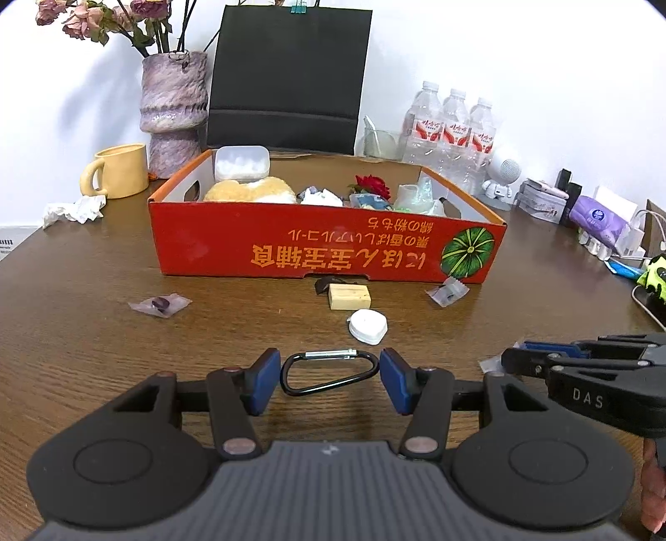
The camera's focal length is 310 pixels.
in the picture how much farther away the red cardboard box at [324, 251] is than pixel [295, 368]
~2.7 inches
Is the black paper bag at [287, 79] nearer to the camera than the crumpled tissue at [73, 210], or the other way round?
the crumpled tissue
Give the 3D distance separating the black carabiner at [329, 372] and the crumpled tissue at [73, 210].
~16.8 inches
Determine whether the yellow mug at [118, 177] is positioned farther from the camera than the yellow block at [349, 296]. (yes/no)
yes
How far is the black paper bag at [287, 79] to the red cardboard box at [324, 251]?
~13.8 inches
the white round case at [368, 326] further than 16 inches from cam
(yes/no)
no
